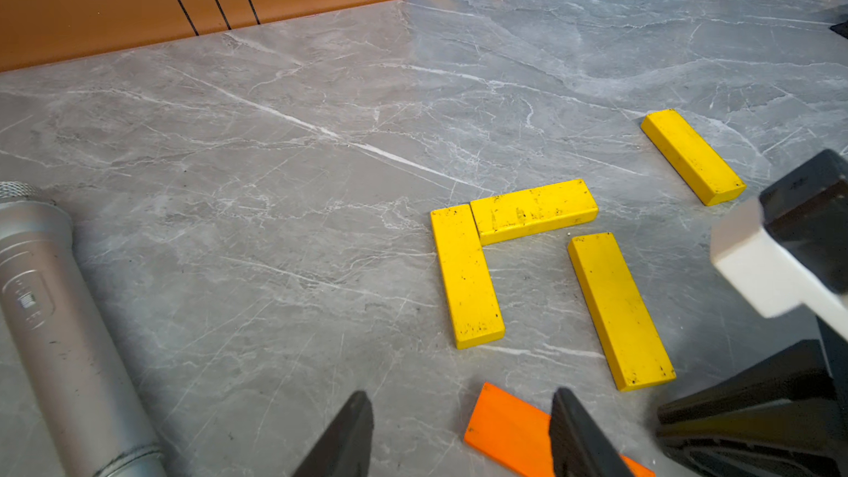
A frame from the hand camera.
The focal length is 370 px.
If I'm the end effector, what's the offset to the orange block @ (x=505, y=433) from my fingertips? Round it. -> 2 cm to the right, 10 cm down, 5 cm forward
